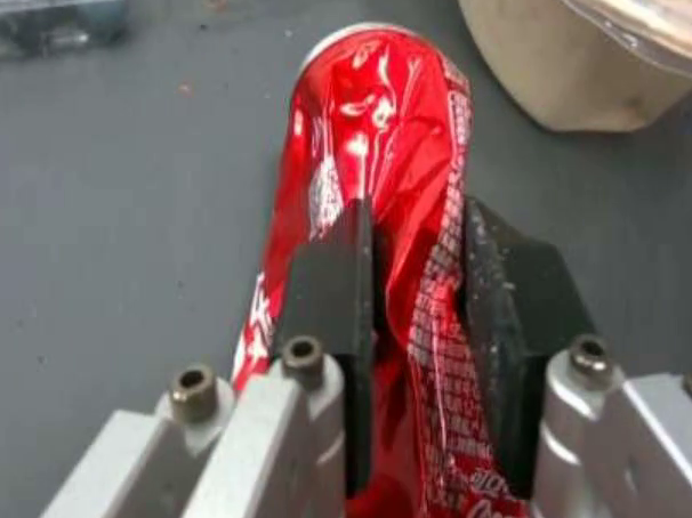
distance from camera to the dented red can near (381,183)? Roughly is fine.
0.13 m.
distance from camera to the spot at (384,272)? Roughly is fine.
0.12 m.
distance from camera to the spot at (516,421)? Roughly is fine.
0.09 m.
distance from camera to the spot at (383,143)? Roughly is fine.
0.13 m.
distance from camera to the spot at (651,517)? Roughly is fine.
0.07 m.
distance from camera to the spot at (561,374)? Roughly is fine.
0.08 m.
